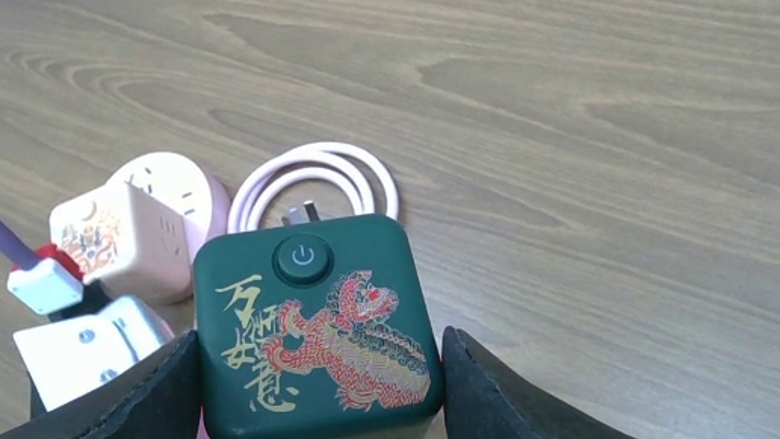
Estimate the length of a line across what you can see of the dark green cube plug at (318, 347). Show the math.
Actual span: about 5.5 cm
Endpoints: (202, 370), (430, 325)
Apparent span = sqrt((430 - 202)^2 + (370 - 325)^2) = 232 px
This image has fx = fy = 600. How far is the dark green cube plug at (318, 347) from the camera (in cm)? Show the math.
Depth = focal length * actual span / apparent span = 600 * 5.5 / 232 = 14.2 cm
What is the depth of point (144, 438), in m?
0.104
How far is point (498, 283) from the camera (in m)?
0.335
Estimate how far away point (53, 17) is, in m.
0.531
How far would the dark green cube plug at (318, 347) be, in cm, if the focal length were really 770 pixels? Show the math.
Depth = focal length * actual span / apparent span = 770 * 5.5 / 232 = 18.3 cm
